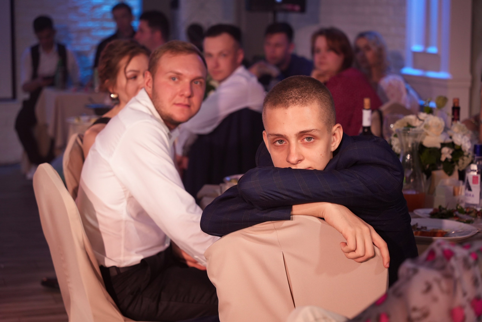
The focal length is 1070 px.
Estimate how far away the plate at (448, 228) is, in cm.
310.6
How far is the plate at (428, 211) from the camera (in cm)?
337.2
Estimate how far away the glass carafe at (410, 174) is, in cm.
354.7
